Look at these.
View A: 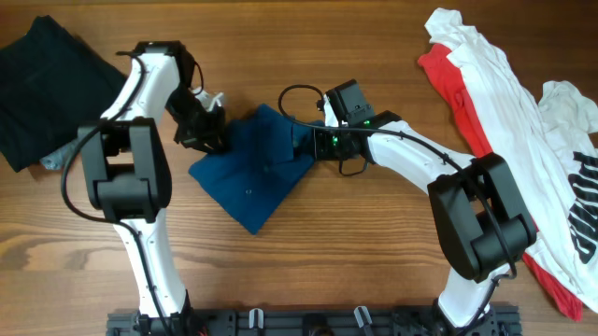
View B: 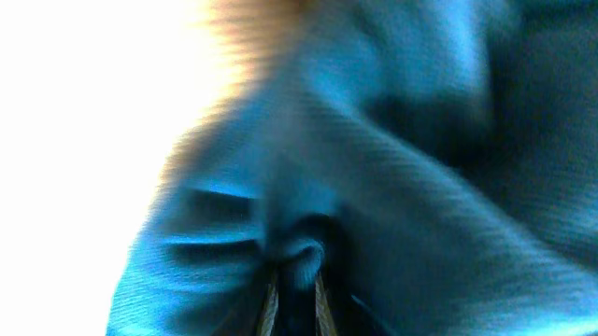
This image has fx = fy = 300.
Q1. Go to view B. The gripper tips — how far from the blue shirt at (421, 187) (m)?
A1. 0.047 meters

